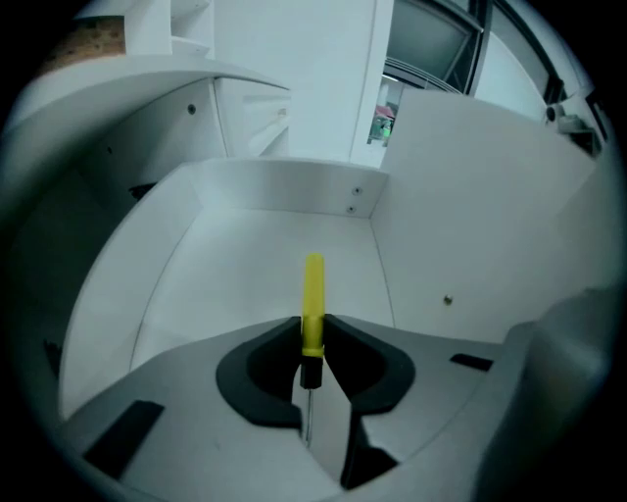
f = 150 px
Q: the depth at the drawer near (284, 186) (cm)?
A: 19 cm
Q: At what distance from the camera does the point at (372, 206) appear (cm)?
A: 20 cm
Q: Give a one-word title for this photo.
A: Gripping
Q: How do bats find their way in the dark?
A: Many bats use echolocation, making calls and listening for the echoes.
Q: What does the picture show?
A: A gripper with black fingers holds a slim yellow object with a dark end above an open white drawer or box.
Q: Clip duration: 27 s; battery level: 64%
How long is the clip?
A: The clip is 27 seconds long.
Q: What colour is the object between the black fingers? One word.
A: Yellow
